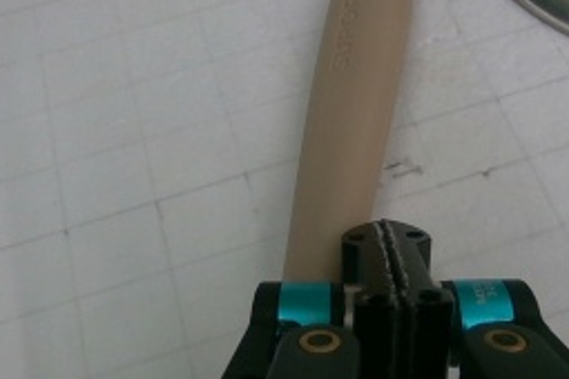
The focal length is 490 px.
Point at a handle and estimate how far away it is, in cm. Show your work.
Position in the image: (358, 70)
Edges: (307, 122), (386, 137)
Size in the image = sqrt((386 - 307)^2 + (137 - 122)^2) = 80 px
Actual size ≈ 1.7 cm
Distance from the camera = focal length * actual size / size in the image = 490 * 1.7 / 80 = 10.4 cm
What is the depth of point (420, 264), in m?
0.082
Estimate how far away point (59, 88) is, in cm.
13.9
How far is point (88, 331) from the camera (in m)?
0.115
